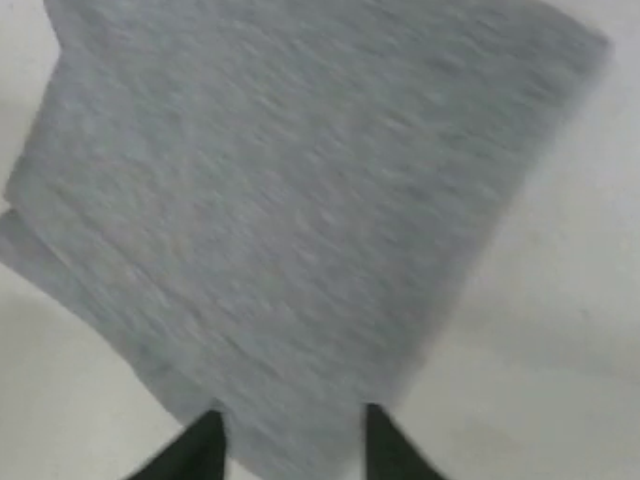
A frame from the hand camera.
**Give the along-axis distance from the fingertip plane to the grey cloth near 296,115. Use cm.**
About 14.0 centimetres.

